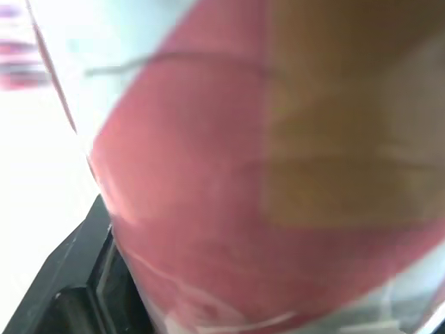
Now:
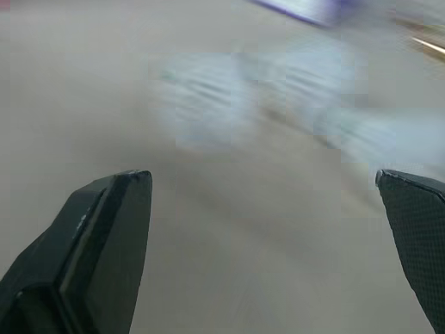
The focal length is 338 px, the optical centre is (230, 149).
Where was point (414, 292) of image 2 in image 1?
on the gripper
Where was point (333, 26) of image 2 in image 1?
hidden
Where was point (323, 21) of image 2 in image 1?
hidden
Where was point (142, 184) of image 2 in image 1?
on the gripper
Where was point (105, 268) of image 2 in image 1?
on the gripper
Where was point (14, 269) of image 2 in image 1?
on the gripper
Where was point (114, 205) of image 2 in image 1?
on the gripper
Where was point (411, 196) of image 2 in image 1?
on the gripper
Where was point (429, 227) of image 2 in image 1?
on the gripper
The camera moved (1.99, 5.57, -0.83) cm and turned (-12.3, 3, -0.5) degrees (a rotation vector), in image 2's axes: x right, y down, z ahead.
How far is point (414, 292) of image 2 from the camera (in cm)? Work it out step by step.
In image 1: it moves with the camera, so can't triangulate
Estimated depth ≈ 8.1 cm
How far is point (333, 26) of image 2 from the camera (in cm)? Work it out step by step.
In image 1: hidden, so can't triangulate
Estimated depth ≈ 36.7 cm
